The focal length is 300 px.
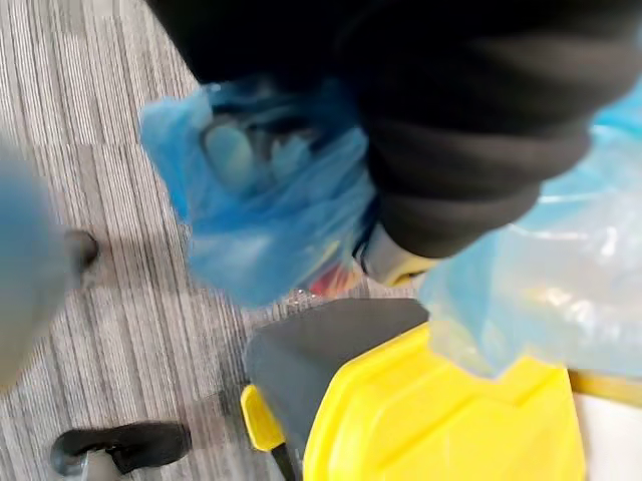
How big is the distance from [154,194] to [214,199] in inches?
21.19

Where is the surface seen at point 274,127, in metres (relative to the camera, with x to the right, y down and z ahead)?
(-0.014, -0.030, 0.074)

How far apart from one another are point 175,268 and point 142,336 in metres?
0.124

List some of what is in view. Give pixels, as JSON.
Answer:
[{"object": "bin", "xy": [326, 352]}]

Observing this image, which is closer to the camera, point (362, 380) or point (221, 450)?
point (362, 380)

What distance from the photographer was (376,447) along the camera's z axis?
20.5 centimetres

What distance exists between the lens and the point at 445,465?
0.760 ft

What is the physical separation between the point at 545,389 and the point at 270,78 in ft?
1.237

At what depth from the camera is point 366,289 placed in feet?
2.305

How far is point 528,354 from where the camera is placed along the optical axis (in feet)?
0.422

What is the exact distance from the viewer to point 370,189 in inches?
3.09

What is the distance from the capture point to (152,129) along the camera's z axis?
0.087m

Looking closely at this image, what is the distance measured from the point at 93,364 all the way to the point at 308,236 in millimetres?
581

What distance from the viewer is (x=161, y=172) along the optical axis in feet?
0.297

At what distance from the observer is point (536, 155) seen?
0.051 meters

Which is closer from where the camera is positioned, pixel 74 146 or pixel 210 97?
pixel 210 97

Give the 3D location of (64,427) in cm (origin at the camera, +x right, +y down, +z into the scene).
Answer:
(-41.4, 27.8, 46.6)

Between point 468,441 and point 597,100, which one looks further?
point 468,441
